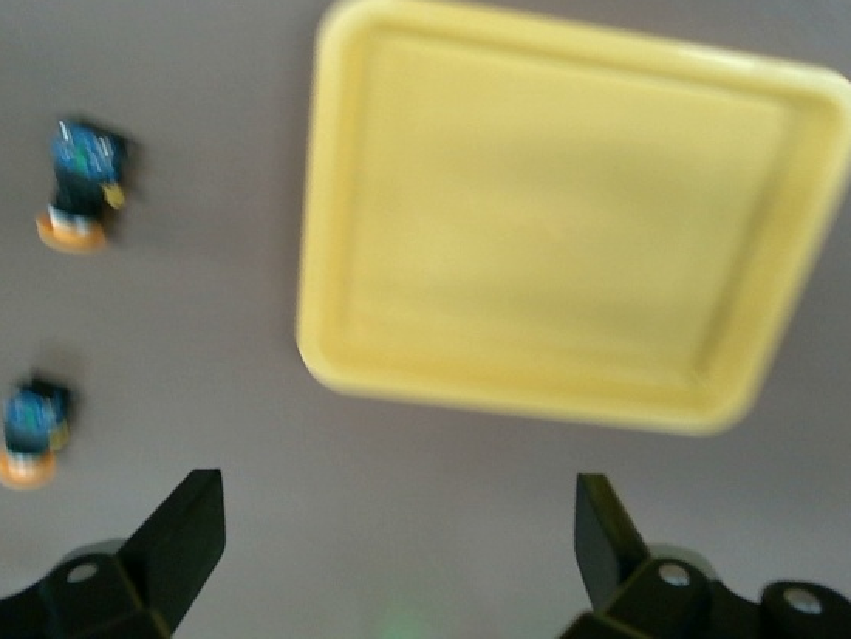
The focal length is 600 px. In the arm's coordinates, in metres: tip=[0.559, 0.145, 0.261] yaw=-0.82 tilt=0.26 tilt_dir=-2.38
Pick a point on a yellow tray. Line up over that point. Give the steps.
Yellow tray: pixel (582, 206)
Spot straight below the gripper: (423, 214)
Offset right in the picture: about 0.109 m
Offset up in the picture: about 0.004 m
Picture right, in the arm's axes = (cos(yaw), sin(yaw)) = (cos(-0.82), sin(-0.82)) = (0.682, -0.731)
Picture up, in the arm's axes = (-sin(yaw), cos(yaw)) = (0.731, 0.682)
Move = offset right * picture right + offset up * picture up = 0.109 * (0.682, -0.731) + 0.004 * (0.731, 0.682) = (0.077, -0.077) m
Target = tip + move = (0.559, 0.145) + (0.077, -0.077) = (0.636, 0.068) m
Length of the move = sqrt(0.077^2 + (-0.077)^2) = 0.109 m
Lined up to begin with (within 0.02 m)? 0.109 >= 0.02, so no
